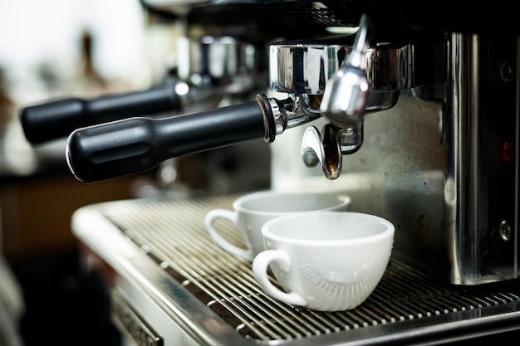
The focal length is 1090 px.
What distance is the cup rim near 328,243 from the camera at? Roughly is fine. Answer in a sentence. It's roughly 662 millimetres from the lens.
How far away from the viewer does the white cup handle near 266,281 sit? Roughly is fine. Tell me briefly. About 675 millimetres from the camera.
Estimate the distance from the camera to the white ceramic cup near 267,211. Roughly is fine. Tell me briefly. Approximately 809 millimetres.
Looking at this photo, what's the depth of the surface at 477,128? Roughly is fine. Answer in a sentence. It's 700 millimetres away.
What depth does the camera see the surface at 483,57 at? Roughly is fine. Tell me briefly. Roughly 696 millimetres from the viewpoint.
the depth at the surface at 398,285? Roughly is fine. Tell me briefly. About 734 millimetres.
